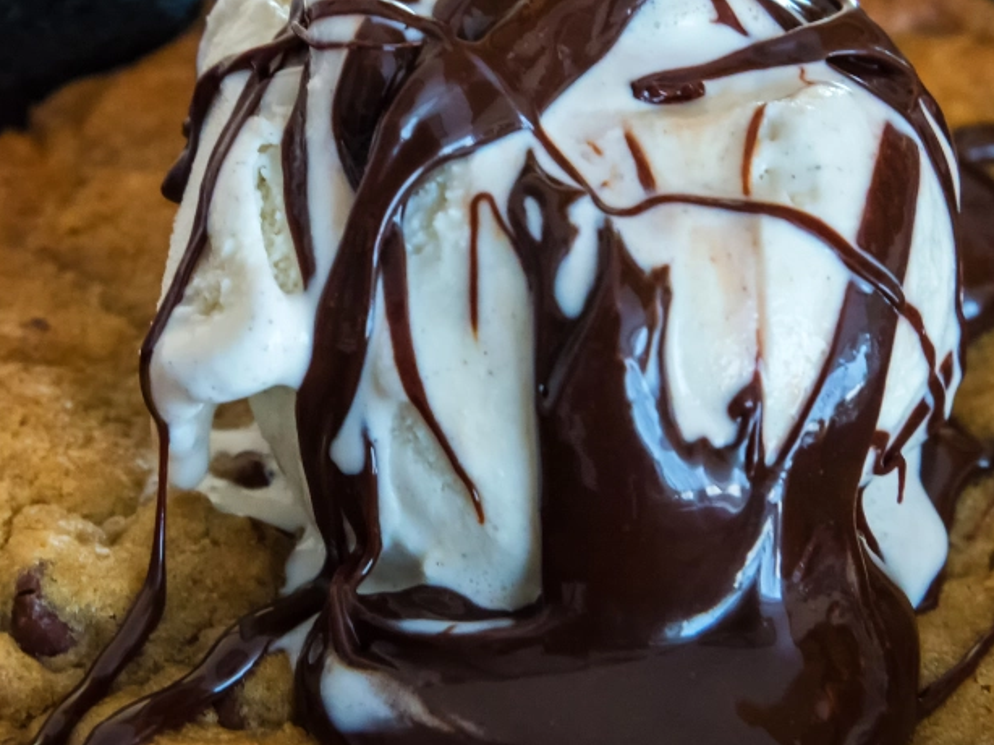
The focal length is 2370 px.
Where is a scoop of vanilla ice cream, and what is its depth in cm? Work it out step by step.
Pixel: (492, 318)
Edge pixels: (172, 277), (954, 255)
Apparent size = √((954 - 172)² + (277 - 255)²) = 782 px
Real size ≈ 6.5 cm
Depth = focal length × real size / apparent size = 2370 × 6.5 / 782 = 19.7 cm
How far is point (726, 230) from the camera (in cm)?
19.4
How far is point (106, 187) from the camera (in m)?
0.24
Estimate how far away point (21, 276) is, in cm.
23.8
